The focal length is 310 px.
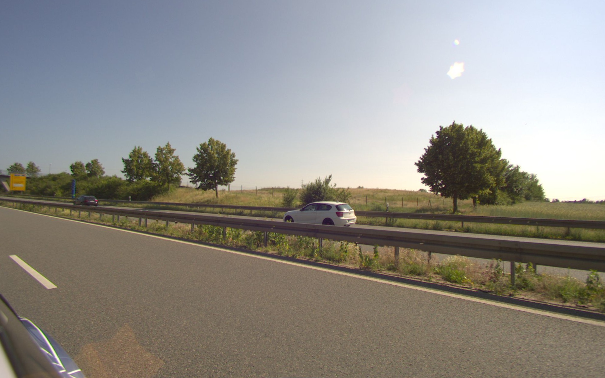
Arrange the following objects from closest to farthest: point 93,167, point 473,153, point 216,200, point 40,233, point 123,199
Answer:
point 40,233
point 473,153
point 216,200
point 123,199
point 93,167

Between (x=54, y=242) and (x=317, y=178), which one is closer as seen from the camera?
(x=54, y=242)

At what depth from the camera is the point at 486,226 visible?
609 inches

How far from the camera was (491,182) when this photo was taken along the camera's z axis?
24.3m

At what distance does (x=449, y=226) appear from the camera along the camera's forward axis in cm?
1584

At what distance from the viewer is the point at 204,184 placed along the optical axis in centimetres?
3724

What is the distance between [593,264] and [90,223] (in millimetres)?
18669

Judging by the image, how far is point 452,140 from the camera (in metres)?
26.7

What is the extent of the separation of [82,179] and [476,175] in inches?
3435

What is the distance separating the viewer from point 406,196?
7060 cm

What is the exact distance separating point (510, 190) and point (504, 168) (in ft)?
70.5

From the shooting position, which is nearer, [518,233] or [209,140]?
[518,233]

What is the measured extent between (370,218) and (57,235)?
40.6 ft

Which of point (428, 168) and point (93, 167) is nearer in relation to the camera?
point (428, 168)

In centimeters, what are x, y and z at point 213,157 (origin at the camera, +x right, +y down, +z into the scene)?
(-963, -339, 3606)

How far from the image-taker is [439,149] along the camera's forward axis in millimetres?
26482

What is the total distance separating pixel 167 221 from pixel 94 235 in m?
2.57

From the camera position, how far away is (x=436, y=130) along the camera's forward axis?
1043 inches

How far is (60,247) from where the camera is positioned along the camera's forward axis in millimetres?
8857

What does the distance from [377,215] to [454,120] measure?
57.1ft

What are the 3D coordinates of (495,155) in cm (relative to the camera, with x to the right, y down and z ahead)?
(1591, -253, 2528)

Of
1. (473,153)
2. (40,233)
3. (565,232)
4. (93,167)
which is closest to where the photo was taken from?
(40,233)

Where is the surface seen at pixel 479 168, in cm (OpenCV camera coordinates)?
(1411, -145, 2436)
